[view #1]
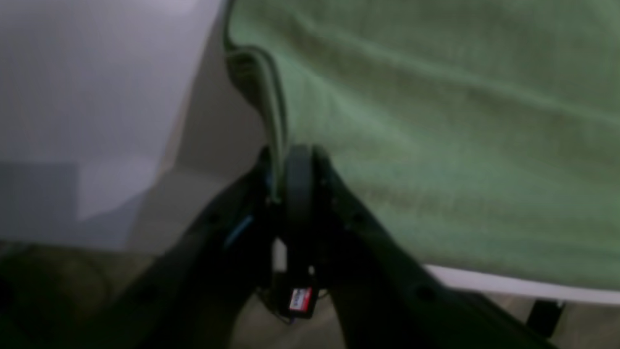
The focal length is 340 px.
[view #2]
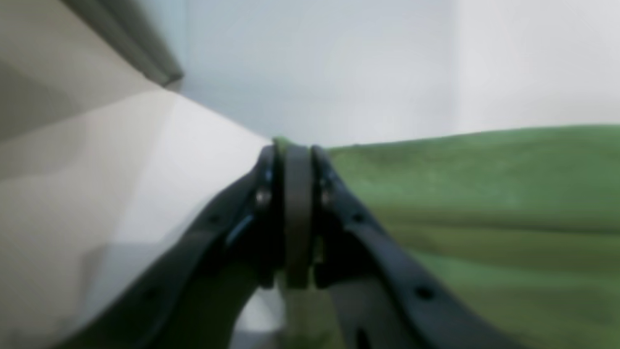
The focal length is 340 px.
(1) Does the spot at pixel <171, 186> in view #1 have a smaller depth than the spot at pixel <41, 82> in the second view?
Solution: Yep.
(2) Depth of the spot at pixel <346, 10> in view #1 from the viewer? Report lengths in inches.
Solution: 5.6
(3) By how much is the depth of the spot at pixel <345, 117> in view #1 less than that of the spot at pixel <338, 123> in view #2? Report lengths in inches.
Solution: 2.6
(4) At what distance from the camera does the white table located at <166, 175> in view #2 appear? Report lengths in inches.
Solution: 8.3
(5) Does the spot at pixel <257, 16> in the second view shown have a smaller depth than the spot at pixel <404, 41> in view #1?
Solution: Nope.
